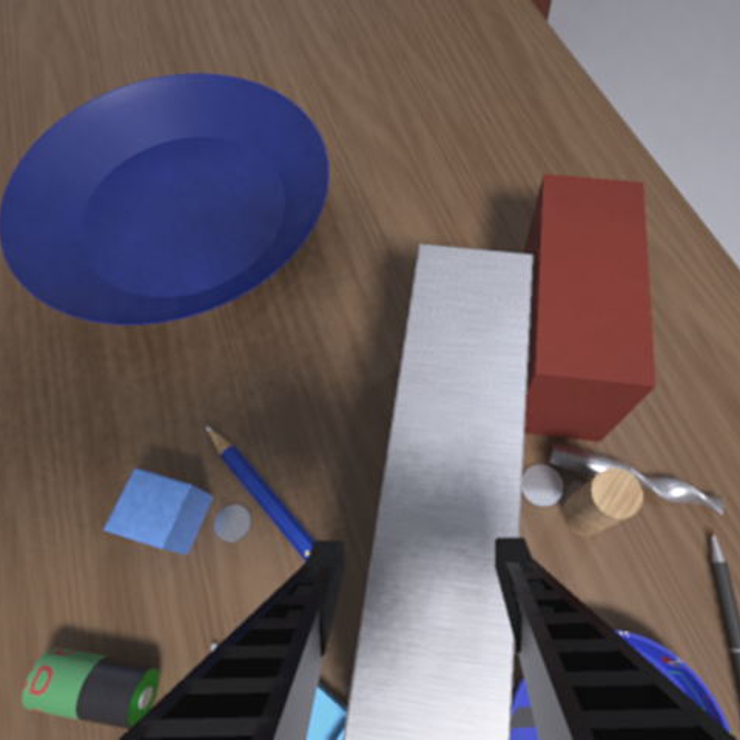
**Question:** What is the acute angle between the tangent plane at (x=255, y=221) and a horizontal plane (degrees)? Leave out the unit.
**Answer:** 0

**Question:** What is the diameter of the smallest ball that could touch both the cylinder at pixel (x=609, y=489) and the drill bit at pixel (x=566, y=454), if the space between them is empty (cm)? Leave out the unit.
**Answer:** 0.8

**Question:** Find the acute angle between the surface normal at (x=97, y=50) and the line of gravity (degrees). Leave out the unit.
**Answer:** 0

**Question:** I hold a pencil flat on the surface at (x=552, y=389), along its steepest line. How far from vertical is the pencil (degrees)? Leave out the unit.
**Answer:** 0

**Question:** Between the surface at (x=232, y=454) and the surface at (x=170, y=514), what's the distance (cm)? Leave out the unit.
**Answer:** 4.7

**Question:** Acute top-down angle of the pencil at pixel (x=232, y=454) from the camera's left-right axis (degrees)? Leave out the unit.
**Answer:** 49

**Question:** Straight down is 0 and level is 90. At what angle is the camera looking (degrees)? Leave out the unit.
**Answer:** 25

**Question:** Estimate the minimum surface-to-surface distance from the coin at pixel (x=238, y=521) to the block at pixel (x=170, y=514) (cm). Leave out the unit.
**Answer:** 0.7

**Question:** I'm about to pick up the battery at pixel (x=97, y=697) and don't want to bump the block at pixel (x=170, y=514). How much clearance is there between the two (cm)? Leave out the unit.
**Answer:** 5.1

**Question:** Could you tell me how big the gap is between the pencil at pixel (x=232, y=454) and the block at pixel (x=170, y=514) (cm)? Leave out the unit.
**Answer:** 1.6

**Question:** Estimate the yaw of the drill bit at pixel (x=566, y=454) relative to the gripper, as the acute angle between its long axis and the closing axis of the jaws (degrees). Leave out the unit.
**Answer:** 20

